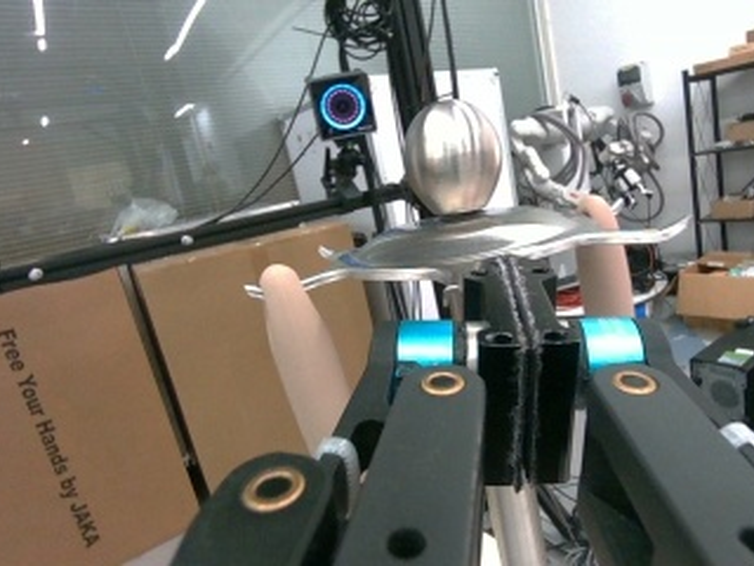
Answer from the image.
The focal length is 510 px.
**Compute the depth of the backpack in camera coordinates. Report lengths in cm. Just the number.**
No backpack in this image

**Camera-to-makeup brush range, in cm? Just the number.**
No makeup brush visible

**Is the egg-shaped knob more than 5 cm wide, edge to edge? Return a boolean.**
False

